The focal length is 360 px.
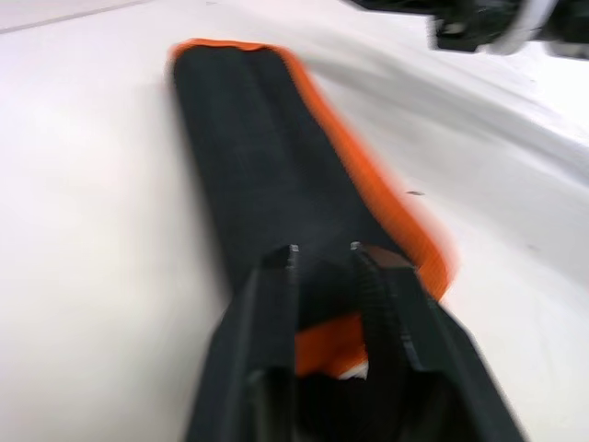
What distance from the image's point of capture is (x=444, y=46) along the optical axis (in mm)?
210

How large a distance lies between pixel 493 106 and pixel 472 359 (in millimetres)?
302

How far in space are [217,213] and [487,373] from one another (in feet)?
0.30

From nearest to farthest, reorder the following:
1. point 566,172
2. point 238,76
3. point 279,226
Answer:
point 279,226 → point 238,76 → point 566,172

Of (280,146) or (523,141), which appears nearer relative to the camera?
(280,146)

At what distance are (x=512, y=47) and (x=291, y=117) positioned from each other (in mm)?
133

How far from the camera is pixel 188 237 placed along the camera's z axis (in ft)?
0.45

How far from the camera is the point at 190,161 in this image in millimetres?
173

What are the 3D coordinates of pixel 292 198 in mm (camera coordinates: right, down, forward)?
(-1, -8, 136)

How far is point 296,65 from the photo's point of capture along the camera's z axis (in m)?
0.21

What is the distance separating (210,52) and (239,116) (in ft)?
0.18

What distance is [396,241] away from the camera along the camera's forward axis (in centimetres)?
13.4

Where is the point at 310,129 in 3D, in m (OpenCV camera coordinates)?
(0.007, -0.043, 0.171)

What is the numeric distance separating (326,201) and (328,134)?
0.148ft

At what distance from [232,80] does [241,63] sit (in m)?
0.02

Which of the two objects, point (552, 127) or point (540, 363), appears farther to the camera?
point (552, 127)

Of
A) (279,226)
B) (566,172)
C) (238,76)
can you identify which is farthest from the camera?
(566,172)

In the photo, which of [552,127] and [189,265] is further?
[552,127]

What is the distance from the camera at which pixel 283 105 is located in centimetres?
17.9

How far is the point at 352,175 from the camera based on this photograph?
0.15 metres

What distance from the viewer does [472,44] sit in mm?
202

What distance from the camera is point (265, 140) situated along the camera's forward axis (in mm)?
156

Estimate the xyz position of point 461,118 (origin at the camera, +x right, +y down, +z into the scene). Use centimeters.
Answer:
(12.6, -7.7, 27.3)
